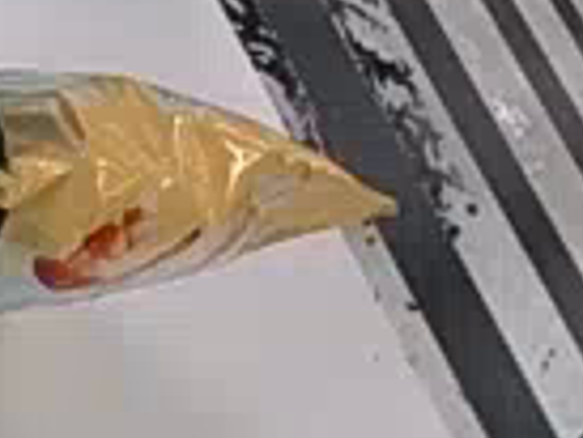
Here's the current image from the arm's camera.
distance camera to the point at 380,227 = 223.1 centimetres
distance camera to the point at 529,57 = 374.7 centimetres
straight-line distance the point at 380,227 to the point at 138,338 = 179.1 centimetres
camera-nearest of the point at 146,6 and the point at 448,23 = The point at 146,6
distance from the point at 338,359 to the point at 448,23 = 281.8 centimetres
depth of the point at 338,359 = 57.5 centimetres
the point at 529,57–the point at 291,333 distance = 341.7 centimetres
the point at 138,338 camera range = 46.5 centimetres
